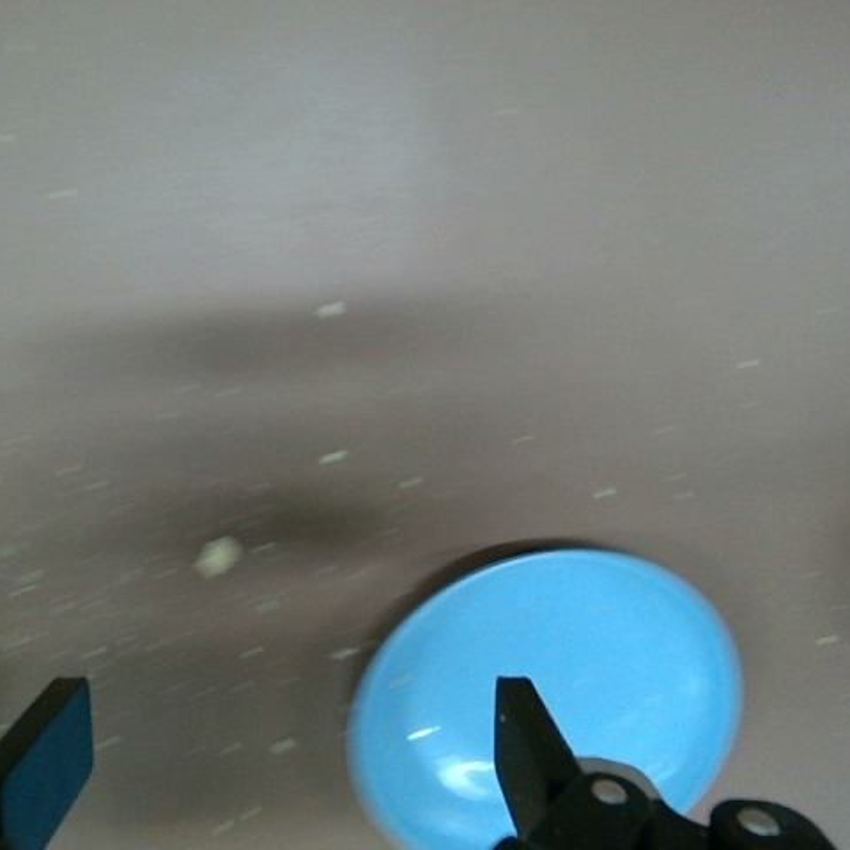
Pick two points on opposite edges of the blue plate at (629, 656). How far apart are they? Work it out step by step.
True size ≈ 20.3 cm
Opposite edges: (349, 732), (737, 658)
Apparent size = √((737 − 349)² + (732 − 658)²) = 395 px
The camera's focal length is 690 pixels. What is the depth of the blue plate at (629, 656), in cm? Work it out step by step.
Depth = focal length × true size ÷ apparent size = 690 × 20.3 ÷ 395 = 35.5 cm
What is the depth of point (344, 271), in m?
0.310
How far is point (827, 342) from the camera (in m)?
0.332
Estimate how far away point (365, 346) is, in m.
0.319
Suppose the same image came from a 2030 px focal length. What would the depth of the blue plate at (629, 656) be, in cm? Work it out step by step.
Depth = focal length × true size ÷ apparent size = 2030 × 20.3 ÷ 395 = 104.3 cm
